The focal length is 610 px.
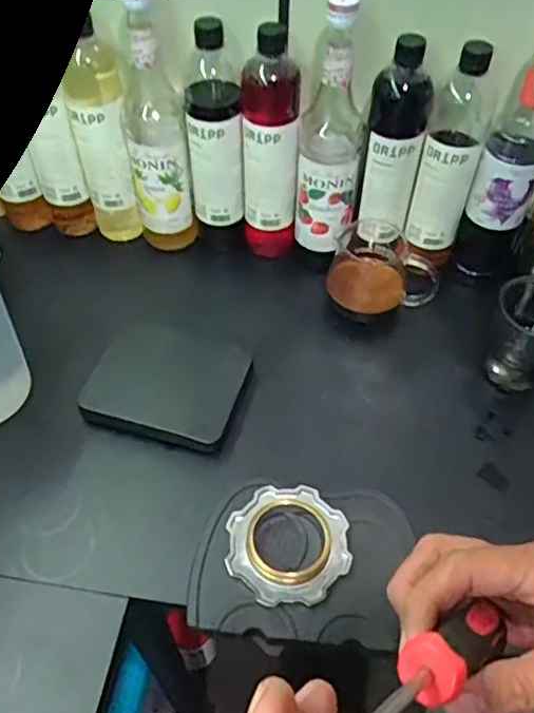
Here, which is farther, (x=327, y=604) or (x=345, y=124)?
(x=345, y=124)

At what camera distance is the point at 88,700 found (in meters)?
0.503

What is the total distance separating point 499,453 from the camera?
2.124ft

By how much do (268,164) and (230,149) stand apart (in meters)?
0.046

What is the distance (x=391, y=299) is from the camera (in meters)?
0.720

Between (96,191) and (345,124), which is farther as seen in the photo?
(96,191)

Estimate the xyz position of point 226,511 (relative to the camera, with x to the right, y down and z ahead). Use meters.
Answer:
(-0.038, 0.146, 0.578)

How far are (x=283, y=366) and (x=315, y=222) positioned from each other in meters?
0.176

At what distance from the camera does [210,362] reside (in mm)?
671

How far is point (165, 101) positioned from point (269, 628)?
1.793ft

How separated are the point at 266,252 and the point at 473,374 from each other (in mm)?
293

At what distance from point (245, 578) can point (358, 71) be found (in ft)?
1.638

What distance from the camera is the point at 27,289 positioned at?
81.4 centimetres

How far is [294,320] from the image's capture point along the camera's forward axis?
0.737 m

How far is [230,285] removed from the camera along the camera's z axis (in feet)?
2.520

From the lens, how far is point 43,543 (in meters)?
0.581

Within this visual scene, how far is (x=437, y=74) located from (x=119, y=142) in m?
0.353

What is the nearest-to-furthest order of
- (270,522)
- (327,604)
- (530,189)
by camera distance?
(327,604)
(270,522)
(530,189)

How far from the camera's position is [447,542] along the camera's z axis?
1.003 feet

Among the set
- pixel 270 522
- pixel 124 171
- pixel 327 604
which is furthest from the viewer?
pixel 124 171

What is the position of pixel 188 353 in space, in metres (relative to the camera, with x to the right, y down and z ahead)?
(-0.087, -0.003, 0.679)

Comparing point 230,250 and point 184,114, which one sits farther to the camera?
point 230,250

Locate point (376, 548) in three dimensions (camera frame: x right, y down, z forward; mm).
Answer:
(101, 178, 563)
